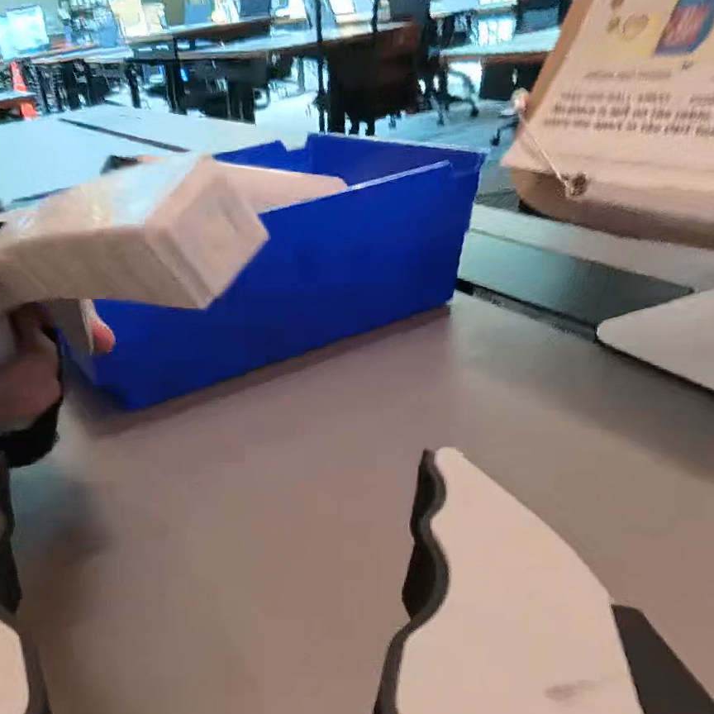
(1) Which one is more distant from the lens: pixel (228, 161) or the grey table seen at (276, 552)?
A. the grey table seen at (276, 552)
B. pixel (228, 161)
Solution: B
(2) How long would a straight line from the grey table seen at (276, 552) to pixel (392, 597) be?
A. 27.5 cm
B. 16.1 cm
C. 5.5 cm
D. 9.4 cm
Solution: C
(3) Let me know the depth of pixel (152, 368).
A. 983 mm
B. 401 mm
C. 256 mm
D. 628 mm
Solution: B
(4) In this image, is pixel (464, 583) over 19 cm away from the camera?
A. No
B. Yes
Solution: A
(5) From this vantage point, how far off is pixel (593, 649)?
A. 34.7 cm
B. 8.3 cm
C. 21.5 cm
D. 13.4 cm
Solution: B
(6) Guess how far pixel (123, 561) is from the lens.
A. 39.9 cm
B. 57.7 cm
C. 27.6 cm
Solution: C
